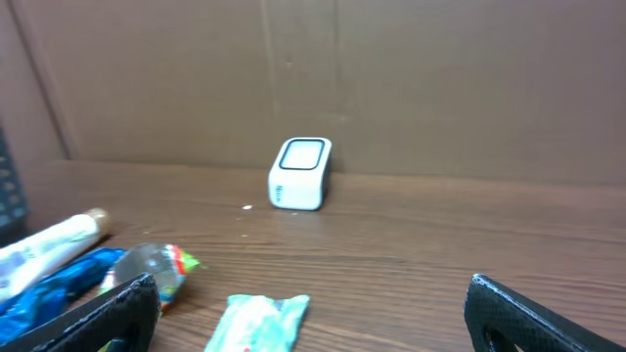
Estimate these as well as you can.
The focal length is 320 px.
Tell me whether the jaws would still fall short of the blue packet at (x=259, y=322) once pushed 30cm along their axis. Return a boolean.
false
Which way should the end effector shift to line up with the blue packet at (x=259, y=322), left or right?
left
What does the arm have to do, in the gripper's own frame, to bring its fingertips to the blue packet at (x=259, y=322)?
left by 4.6cm, then down by 16.6cm, then forward by 13.0cm
